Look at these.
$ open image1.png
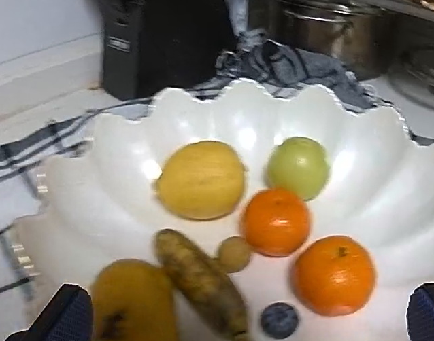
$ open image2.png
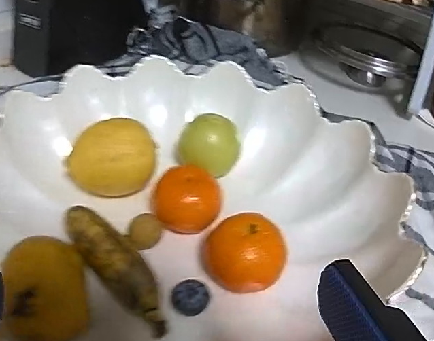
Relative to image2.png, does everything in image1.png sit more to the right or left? Right.
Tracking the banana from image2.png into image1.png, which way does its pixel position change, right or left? Right.
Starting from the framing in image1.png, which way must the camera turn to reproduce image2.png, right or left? Right.
